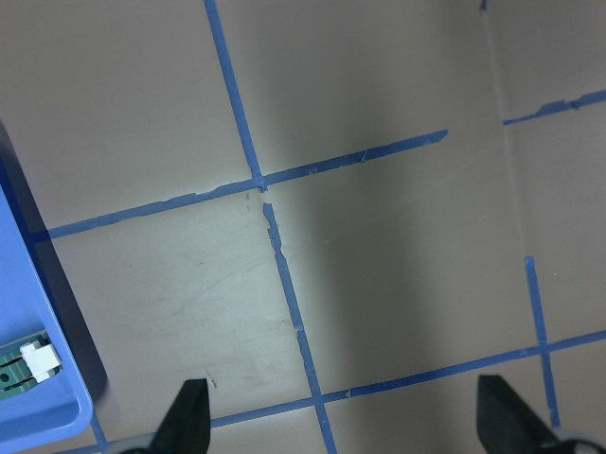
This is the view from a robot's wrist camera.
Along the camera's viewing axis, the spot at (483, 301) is 44.5 centimetres out.
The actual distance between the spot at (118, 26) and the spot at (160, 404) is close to 37.8 centimetres.
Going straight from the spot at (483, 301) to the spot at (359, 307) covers 12.6 centimetres.
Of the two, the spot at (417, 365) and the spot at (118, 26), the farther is the spot at (417, 365).
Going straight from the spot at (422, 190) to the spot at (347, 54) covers 14.6 centimetres.
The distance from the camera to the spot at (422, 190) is 42.4 centimetres.
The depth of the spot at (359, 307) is 44.7 centimetres.
